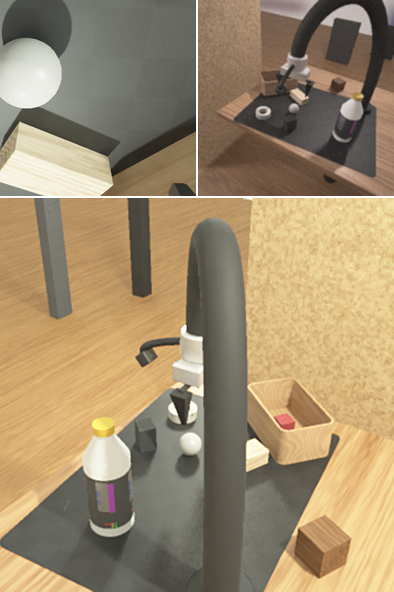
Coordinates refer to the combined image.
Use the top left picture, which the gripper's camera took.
pixel (142, 145) depth: 23 cm
range to the ball @ (26, 73): 13 cm
more distant: the block @ (53, 166) or pixel (128, 164): Pixel (128, 164)
pixel (191, 164) → the ball @ (26, 73) length: 14 cm
